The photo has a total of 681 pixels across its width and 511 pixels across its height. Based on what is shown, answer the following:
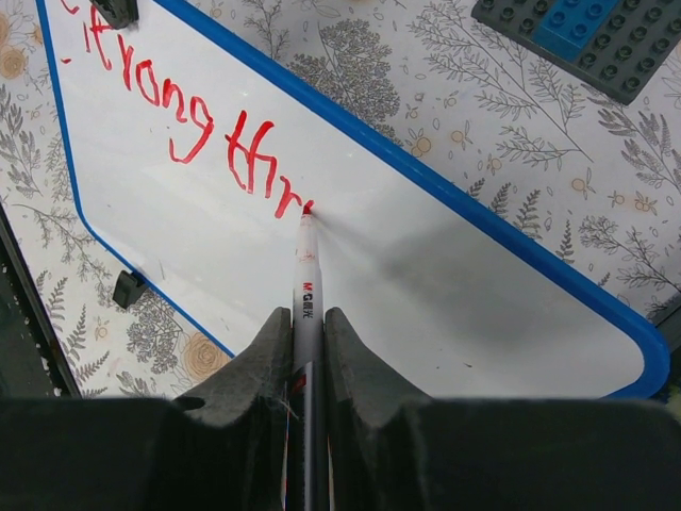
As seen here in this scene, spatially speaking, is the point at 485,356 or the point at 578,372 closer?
the point at 578,372

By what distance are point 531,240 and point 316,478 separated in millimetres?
97

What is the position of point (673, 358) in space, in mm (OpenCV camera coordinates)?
(179, 55, 257)

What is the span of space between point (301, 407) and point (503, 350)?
93 mm

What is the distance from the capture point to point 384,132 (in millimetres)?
344

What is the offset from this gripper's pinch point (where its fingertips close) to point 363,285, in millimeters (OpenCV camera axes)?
(20, -7, 48)

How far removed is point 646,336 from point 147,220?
251mm

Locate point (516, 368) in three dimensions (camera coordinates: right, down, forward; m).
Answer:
(0.065, 0.042, 0.174)

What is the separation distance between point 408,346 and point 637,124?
0.816 ft

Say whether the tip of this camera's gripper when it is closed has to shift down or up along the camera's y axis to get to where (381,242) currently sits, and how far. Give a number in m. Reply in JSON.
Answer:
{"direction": "up", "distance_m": 0.025}

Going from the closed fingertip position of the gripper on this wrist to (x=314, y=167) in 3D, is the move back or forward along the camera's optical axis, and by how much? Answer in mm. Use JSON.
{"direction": "forward", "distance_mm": 25}

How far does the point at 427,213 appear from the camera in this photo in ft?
0.52

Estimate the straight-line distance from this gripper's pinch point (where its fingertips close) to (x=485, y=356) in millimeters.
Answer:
75

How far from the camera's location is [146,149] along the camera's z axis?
9.06 inches

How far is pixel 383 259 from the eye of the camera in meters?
0.18

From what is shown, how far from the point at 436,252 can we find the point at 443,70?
0.23 metres

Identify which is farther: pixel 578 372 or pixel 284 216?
pixel 284 216

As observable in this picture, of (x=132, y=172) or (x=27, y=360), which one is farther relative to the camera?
(x=27, y=360)

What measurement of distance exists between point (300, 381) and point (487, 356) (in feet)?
0.30

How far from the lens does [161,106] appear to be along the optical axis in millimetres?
204

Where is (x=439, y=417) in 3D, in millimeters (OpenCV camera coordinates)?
(7, 12, 34)

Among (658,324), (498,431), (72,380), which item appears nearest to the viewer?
(498,431)

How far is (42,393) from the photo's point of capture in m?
0.35

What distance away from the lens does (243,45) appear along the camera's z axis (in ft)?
0.53

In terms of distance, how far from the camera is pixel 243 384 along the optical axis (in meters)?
0.08

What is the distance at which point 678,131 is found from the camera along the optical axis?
322 millimetres

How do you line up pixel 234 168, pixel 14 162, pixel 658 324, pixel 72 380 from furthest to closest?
pixel 14 162 > pixel 72 380 > pixel 658 324 > pixel 234 168
